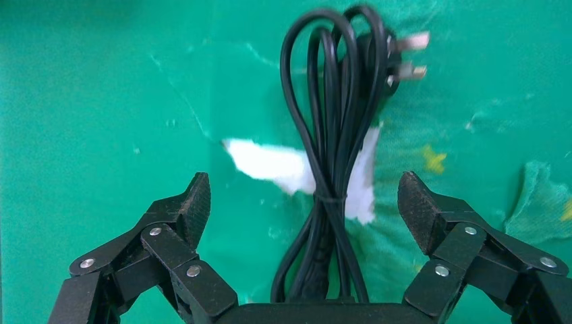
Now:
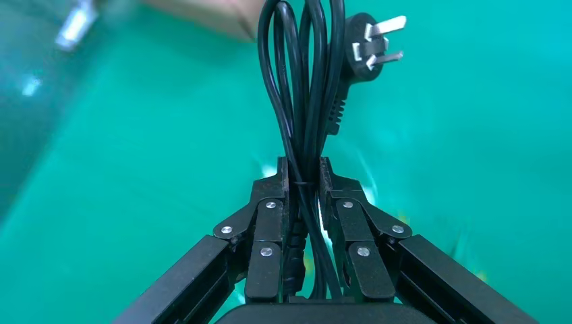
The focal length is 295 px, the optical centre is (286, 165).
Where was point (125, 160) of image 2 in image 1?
[70, 185]
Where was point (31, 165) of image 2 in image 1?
out of view
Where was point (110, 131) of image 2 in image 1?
[41, 156]
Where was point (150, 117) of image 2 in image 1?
[72, 123]
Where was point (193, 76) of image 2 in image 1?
[94, 49]
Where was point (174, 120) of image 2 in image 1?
[98, 116]
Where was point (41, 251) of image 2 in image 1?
[41, 305]
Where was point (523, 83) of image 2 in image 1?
out of view
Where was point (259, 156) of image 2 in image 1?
[210, 126]
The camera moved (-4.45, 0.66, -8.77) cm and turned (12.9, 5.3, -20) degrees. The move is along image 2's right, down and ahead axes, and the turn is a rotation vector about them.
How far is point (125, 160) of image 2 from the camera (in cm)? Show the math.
Match in image 1: (70, 185)
Lens distortion: small
Corrected for the turn = (70, 185) rotated by (-12.9, -5.3, 20) degrees = (17, 168)
Shift in x = 17 − 125 = -108 px
Pixels from centre = 17 − 286 = -269 px
Depth = (focal length × move right − pixels from centre × move ahead) / shift = (295 × (-4.45) − (-269) × (-8.77)) / (-108) = (-1312.75 − 2359.13) / (-108) = -3671.88 / (-108) = 34.0 cm
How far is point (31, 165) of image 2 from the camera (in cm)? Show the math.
Match in image 1: out of view, so can't triangulate
Depth ≈ 36.6 cm
